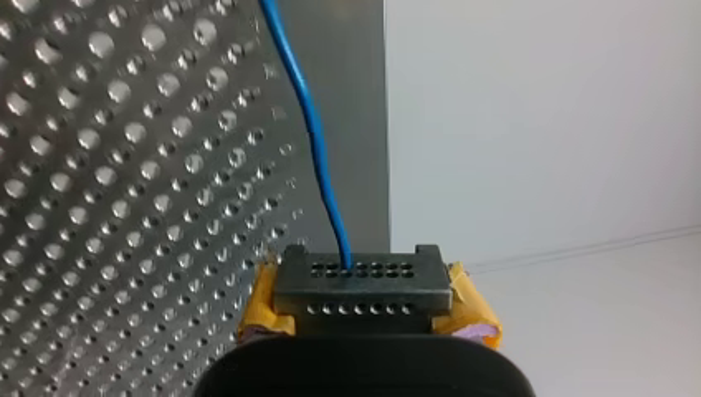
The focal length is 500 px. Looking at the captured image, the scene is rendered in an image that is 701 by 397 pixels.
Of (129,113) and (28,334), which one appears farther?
(28,334)

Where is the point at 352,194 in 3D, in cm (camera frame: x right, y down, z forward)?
(0.0, -0.9, 25.7)

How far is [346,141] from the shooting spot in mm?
237

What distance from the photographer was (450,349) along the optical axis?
80 mm

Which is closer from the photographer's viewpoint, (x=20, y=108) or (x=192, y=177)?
(x=20, y=108)

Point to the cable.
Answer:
(319, 156)

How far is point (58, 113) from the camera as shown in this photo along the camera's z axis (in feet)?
0.681

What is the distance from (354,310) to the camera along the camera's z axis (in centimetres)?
11.3

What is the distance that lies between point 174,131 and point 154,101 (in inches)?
0.60

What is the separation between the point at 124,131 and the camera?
217 mm

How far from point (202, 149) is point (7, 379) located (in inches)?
8.20

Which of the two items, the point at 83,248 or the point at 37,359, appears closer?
the point at 83,248

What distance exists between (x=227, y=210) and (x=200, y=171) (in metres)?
0.026

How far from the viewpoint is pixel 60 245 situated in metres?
0.249

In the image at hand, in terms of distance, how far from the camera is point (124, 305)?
281 mm

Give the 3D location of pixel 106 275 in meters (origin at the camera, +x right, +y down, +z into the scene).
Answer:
(-0.131, 0.034, 0.267)

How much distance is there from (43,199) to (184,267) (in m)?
0.074

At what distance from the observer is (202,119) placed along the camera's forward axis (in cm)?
21.9
